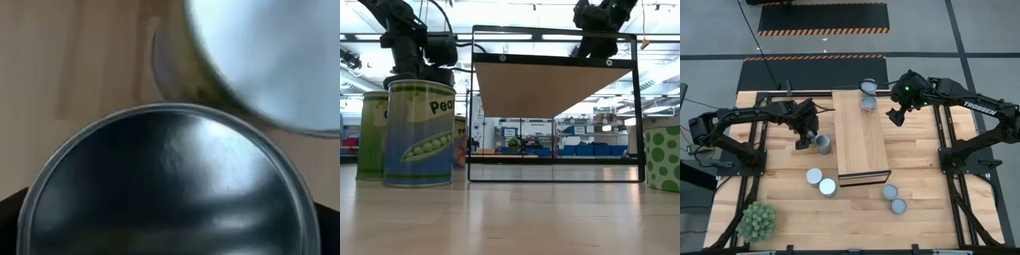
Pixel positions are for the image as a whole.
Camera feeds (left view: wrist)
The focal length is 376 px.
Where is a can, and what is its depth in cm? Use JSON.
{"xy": [170, 227], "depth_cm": 8.4}
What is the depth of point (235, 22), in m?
0.086
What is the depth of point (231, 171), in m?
0.085
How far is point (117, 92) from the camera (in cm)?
17.8
